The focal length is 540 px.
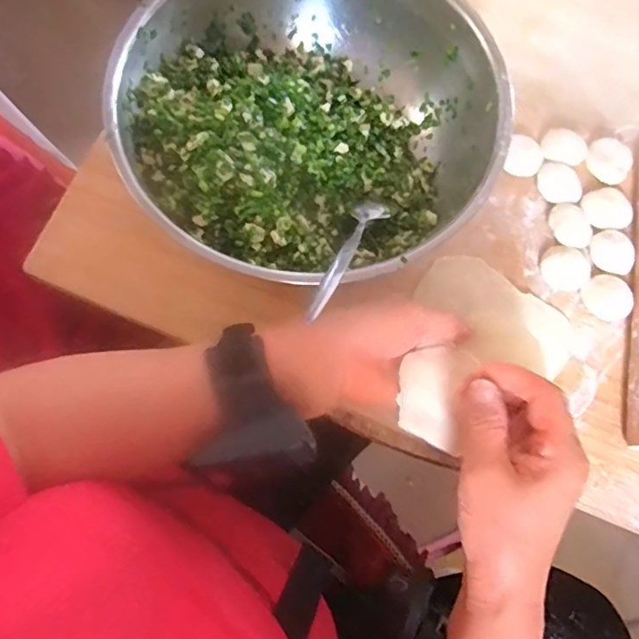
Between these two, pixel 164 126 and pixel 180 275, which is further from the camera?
pixel 180 275

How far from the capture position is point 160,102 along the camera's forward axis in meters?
0.415

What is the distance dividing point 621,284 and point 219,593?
1.259 feet

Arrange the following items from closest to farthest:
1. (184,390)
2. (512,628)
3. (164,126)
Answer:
(512,628) < (184,390) < (164,126)

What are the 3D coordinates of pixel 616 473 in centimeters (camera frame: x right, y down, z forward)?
(22.3, 11.7, 41.0)

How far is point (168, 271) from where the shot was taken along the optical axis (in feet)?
1.466

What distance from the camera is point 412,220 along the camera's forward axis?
421mm

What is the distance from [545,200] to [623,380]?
16.1cm

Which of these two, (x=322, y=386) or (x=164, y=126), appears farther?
(x=164, y=126)

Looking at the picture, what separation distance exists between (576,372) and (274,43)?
382mm

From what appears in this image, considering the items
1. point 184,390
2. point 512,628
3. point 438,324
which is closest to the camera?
point 512,628

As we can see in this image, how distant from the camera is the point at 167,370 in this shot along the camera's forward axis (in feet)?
1.091

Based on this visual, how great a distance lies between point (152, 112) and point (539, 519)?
373mm

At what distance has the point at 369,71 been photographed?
49.7cm

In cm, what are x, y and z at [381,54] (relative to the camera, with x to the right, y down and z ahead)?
(5.3, -23.0, 48.9)

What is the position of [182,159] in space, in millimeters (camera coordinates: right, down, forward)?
(-99, -114, 392)

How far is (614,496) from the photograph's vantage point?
0.406 meters

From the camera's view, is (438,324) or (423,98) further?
(423,98)

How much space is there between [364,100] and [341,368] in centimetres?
26.8

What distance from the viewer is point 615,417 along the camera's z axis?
418 millimetres

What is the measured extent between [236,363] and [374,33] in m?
0.329

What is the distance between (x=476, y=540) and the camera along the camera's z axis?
29.5 centimetres

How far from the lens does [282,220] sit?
15.30 inches
